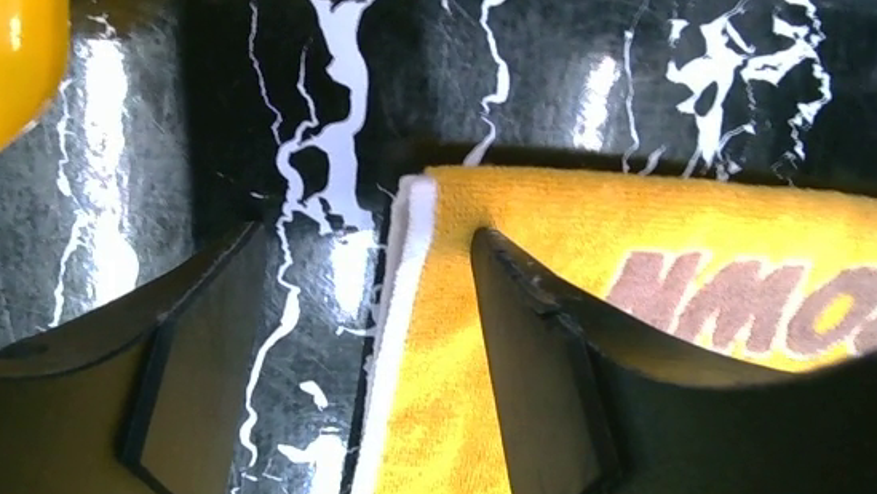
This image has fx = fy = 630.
Input: what's the forward distance to the towel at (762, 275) from the fingertips along the gripper's axis
Output: roughly 0.8 centimeters
Input: How far does the towel sit to either side of the jaws?
Output: right: 11.1 centimeters
